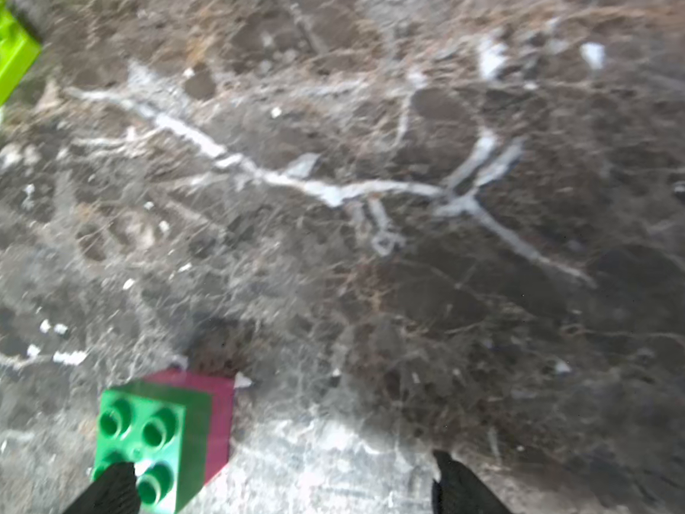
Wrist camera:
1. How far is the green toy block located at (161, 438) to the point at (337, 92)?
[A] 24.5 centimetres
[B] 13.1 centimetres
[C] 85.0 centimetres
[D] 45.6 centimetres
B
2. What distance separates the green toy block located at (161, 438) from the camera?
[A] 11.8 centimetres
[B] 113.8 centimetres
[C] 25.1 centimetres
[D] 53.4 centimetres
A
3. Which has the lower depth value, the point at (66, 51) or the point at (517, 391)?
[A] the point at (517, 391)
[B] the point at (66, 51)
A
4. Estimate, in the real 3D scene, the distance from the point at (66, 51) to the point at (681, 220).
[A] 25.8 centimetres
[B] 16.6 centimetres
A
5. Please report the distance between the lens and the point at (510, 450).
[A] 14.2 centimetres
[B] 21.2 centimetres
A
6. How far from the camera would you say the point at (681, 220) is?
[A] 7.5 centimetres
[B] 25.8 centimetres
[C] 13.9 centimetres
C
